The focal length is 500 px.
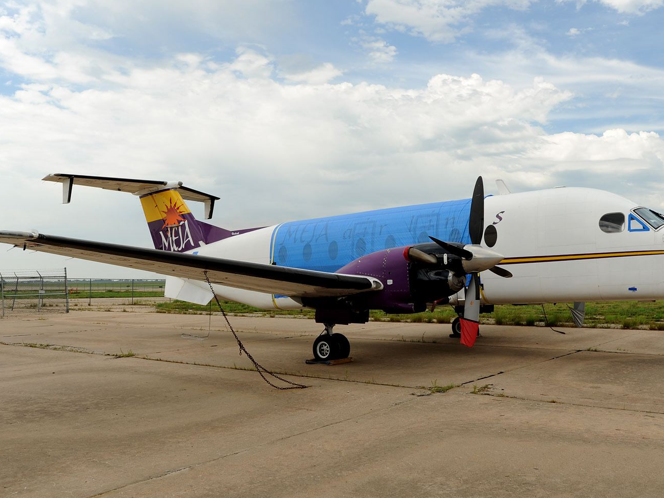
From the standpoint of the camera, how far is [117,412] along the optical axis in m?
7.06

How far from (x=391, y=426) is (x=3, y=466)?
3749mm

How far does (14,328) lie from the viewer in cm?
2082

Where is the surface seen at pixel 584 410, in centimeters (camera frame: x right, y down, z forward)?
(315, 201, 595)

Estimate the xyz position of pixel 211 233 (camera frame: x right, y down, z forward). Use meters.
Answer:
(-3.86, -0.47, 16.83)

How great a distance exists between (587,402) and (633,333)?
31.6 ft

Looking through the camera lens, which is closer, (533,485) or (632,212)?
(533,485)

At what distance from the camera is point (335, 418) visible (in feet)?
20.1

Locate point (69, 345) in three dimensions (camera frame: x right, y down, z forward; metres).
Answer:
(-7.23, 2.70, 14.76)

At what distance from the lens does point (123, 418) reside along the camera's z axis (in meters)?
6.71

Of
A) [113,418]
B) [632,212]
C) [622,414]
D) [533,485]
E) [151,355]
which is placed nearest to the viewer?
[533,485]

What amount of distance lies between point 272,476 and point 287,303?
27.8 feet

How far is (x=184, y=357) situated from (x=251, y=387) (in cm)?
435

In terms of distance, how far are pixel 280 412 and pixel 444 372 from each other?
359 centimetres

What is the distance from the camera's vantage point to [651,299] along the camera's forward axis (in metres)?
9.46

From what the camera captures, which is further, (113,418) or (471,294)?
(471,294)

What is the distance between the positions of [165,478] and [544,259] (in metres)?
8.50

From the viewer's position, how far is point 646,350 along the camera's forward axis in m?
10.8

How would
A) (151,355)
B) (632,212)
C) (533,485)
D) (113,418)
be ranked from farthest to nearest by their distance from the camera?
(151,355) > (632,212) > (113,418) > (533,485)

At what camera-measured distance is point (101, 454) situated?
5.22m

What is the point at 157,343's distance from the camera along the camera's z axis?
14.9 meters

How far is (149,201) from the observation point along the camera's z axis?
668 inches

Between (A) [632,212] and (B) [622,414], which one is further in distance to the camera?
(A) [632,212]
